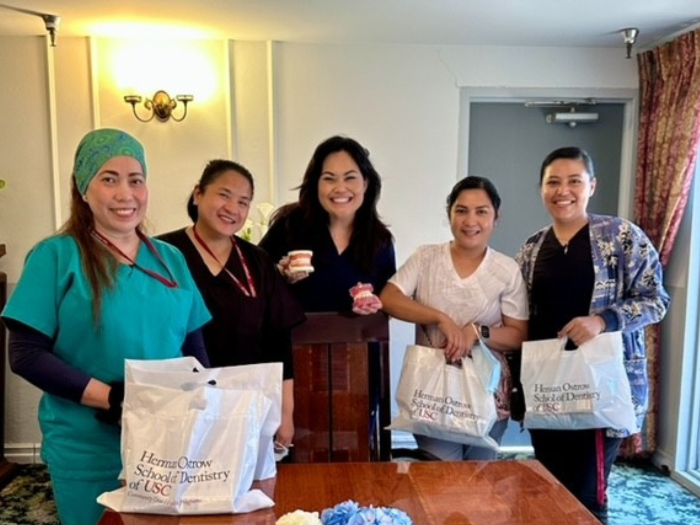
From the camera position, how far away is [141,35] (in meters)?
2.97

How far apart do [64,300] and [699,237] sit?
2864mm

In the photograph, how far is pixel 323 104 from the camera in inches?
124

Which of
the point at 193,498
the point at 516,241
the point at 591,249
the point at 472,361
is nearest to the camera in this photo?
the point at 193,498

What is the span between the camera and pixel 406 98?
318 centimetres

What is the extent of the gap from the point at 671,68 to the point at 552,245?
159 centimetres

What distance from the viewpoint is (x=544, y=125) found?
3.33 m

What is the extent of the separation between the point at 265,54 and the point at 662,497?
2957 mm

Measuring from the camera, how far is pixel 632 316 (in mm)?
1880

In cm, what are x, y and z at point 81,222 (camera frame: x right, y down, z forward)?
(-58, -9, 127)

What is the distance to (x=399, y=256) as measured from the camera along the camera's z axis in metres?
3.32

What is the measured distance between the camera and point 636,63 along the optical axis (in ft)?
10.5

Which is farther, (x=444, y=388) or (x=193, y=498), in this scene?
(x=444, y=388)

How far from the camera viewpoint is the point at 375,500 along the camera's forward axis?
3.88 feet

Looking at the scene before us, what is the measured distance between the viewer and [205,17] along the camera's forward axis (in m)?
2.68

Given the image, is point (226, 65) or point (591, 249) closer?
point (591, 249)

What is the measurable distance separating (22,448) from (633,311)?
310 centimetres

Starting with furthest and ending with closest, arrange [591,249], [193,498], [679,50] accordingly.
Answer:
[679,50] > [591,249] > [193,498]

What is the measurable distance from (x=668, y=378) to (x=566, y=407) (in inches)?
66.7

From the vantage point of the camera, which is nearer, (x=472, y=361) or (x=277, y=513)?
(x=277, y=513)

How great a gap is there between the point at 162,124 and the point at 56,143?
55 centimetres

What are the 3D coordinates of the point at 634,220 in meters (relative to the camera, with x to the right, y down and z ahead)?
(1.54, -0.23, 3.20)

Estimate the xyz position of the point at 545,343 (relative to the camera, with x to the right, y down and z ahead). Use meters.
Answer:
(0.57, 0.24, 1.73)
